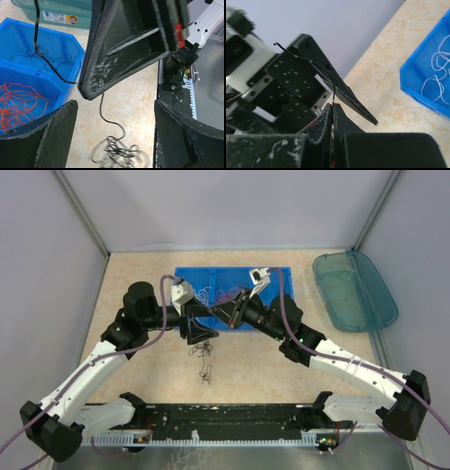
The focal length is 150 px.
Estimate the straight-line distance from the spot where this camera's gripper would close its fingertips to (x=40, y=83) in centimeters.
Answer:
30.1

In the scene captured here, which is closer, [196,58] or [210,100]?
[196,58]

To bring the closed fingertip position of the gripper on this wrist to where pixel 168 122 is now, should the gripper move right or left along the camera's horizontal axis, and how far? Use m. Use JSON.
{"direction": "right", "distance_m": 0.036}

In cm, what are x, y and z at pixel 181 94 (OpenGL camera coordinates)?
(23.8, -3.4, -51.4)

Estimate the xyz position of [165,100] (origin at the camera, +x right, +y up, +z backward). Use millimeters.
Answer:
(177, -56, -497)

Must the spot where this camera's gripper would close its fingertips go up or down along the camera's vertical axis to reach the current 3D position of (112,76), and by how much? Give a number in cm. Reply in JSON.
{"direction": "up", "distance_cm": 2.6}

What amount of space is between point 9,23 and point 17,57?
0.109m

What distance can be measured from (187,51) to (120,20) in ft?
1.291

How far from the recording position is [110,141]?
411mm

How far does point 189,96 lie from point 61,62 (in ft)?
1.493

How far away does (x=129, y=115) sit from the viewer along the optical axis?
1.501 ft

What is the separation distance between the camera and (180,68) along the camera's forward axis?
51.1 cm

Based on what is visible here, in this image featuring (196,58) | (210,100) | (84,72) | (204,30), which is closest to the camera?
(84,72)

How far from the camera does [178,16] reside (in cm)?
11.9

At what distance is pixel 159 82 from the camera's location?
0.536 m

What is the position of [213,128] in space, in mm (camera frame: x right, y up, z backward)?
(54, -24, -79)

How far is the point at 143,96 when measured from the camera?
49.8cm

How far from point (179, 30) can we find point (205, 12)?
0.353m

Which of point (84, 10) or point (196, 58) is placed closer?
point (196, 58)

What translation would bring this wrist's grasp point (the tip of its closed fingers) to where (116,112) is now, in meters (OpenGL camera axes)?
(0.009, -0.068, -0.308)

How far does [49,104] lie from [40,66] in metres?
0.143

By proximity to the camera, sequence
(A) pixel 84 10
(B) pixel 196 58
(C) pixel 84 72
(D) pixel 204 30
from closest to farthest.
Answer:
(C) pixel 84 72
(D) pixel 204 30
(B) pixel 196 58
(A) pixel 84 10

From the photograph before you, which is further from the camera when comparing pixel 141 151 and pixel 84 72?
pixel 141 151

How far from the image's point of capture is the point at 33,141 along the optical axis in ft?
0.232

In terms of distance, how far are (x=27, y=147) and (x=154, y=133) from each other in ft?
1.392

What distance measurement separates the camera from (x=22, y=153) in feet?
0.205

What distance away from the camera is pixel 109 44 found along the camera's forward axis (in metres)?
0.114
